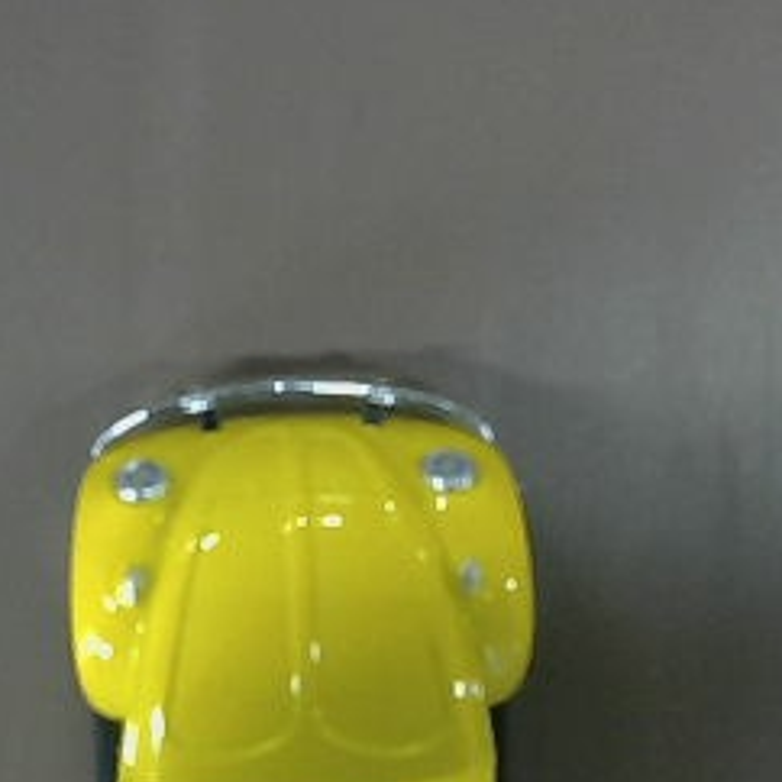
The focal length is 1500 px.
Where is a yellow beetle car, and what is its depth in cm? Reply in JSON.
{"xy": [302, 580], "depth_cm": 14.6}
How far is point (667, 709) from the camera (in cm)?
17.6
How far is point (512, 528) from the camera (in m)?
0.15
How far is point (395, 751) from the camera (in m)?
0.14
